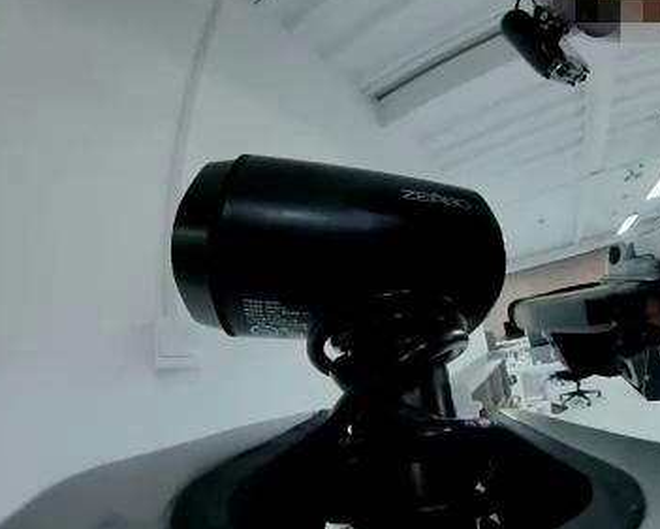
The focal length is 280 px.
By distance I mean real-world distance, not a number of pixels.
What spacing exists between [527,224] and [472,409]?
2.822 meters

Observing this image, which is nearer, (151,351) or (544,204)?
(151,351)

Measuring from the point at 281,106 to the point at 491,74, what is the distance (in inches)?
39.53

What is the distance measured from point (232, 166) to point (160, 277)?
461mm

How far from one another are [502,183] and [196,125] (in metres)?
2.256

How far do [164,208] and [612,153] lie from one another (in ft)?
9.255

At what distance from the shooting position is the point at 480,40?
0.929m

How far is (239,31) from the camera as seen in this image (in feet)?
2.492

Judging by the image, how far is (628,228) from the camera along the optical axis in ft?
9.087

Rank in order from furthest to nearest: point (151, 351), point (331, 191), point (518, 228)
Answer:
point (518, 228) > point (151, 351) > point (331, 191)

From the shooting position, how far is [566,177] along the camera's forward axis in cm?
187.5

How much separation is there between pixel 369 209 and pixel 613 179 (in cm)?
327.0

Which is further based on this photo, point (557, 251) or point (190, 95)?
point (557, 251)

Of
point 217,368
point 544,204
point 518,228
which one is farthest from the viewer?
point 518,228

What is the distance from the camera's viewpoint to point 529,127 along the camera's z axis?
1394 mm

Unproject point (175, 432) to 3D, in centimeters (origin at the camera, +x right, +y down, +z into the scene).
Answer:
(-27.2, 27.3, 43.0)

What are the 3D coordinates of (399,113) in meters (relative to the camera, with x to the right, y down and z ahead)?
(0.302, -0.719, 1.231)

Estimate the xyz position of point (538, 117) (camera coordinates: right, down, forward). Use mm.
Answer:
(1203, -920, 1301)

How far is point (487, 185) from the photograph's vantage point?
6.775ft

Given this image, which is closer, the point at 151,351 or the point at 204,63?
the point at 151,351

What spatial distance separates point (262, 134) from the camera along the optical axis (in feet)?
2.463

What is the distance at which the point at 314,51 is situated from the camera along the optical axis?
104.4cm

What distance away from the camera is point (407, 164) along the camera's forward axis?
1.423m
